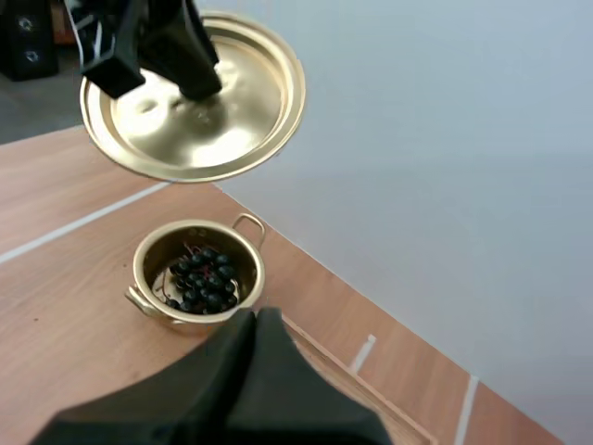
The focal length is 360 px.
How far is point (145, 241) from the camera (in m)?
0.46
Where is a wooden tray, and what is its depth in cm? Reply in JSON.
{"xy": [404, 430], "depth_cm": 46.2}
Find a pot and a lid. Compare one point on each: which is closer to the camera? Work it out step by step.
Pot: at (165, 245), depth ≈ 47.2 cm
Lid: at (157, 133), depth ≈ 26.8 cm
Depths: 26.8 < 47.2
Answer: lid
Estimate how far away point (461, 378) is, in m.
0.56
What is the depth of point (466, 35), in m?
0.36
